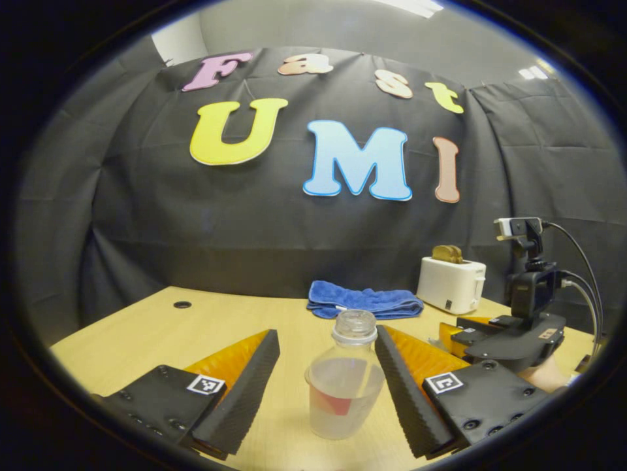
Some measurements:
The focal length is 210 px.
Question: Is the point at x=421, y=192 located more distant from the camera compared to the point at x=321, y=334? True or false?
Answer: True

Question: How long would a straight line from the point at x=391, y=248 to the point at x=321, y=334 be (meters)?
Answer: 0.390

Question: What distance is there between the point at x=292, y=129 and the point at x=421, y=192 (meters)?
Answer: 0.517

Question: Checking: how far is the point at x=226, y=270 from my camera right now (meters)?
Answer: 0.628

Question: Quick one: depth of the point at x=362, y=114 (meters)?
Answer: 0.646

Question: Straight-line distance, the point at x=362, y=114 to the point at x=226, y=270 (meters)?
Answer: 0.792

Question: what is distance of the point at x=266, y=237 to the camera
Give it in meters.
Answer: 0.627

